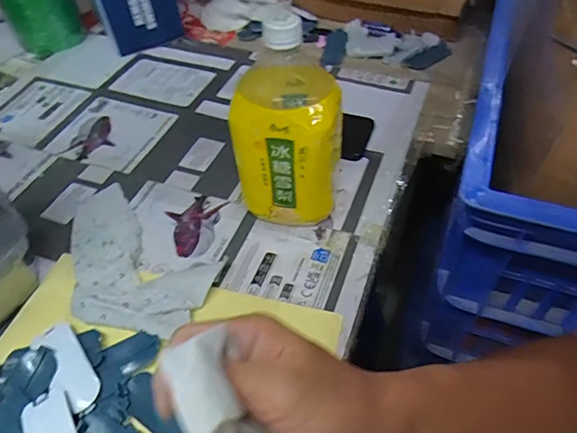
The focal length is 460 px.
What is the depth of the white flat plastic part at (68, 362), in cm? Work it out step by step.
Edge pixels: (47, 330), (88, 408)
Real span ≈ 7.1 cm
Span in pixels = √((88 − 47)² + (408 − 330)²) = 88 px
Distance from the camera = focal length × real span ÷ span in pixels = 460 × 7.1 ÷ 88 = 37.1 cm
